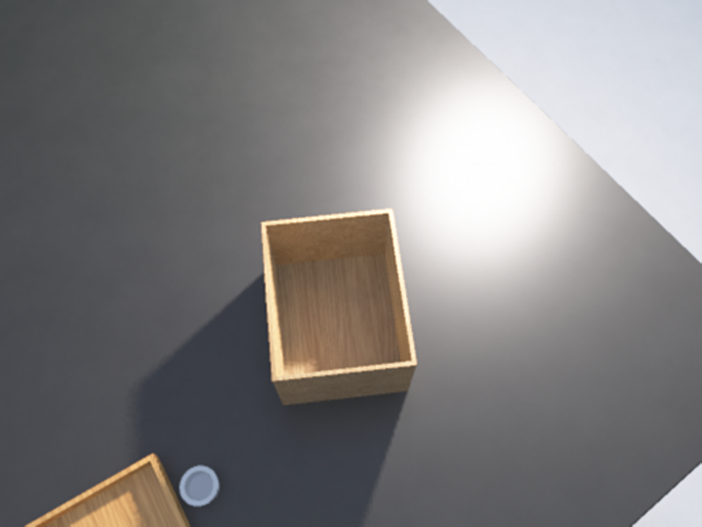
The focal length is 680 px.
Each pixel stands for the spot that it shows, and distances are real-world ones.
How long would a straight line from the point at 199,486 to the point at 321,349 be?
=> 19 centimeters
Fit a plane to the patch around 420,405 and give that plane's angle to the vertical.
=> 90 degrees
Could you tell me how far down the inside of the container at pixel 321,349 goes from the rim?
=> 10 centimeters
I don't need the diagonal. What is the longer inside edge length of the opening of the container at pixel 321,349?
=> 16 centimeters
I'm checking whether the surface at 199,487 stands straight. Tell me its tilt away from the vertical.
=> 90 degrees
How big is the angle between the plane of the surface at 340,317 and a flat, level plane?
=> 0 degrees
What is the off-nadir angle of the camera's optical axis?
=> 24 degrees
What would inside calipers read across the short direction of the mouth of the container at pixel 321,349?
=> 13 centimeters
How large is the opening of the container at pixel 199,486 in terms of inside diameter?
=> 3 centimeters
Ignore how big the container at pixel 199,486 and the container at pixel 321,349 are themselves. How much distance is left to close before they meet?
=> 10 centimeters
